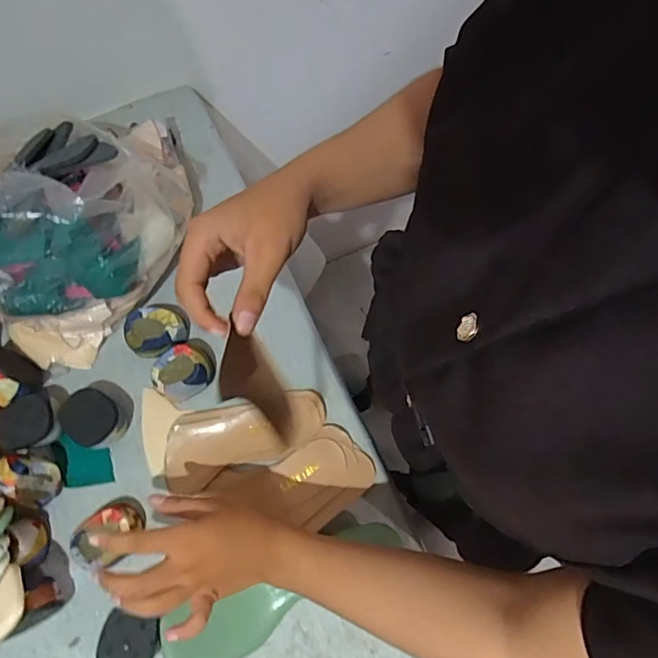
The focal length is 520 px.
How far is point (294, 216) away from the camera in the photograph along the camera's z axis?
0.334 meters

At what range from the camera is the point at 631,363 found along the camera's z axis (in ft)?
0.649

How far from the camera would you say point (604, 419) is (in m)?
0.206

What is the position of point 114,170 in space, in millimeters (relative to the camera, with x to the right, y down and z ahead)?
(-206, -152, 501)

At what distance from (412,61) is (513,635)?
2.552 ft

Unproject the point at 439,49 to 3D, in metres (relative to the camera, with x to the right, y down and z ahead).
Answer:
(0.169, -0.428, 0.800)

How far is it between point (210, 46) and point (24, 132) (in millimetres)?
260

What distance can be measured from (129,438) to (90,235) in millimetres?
215

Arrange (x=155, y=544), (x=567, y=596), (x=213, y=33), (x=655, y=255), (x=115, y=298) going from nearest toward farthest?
(x=655, y=255) < (x=567, y=596) < (x=155, y=544) < (x=115, y=298) < (x=213, y=33)

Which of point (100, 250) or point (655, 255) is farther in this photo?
point (100, 250)

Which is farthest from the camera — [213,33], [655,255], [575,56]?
[213,33]

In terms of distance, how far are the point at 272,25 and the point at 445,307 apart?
56.1 centimetres

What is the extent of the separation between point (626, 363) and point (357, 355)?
1.160 metres

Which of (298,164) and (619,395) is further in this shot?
(298,164)

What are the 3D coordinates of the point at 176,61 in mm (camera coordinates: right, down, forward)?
(-197, -346, 676)

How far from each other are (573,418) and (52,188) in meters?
0.439

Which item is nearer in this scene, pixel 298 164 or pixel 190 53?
pixel 298 164

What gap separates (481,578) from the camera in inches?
13.69

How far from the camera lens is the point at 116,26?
59.2 centimetres

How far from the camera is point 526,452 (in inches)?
9.26

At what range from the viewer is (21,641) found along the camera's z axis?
49.9cm

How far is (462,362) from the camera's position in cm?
26.1

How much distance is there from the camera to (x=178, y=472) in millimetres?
539
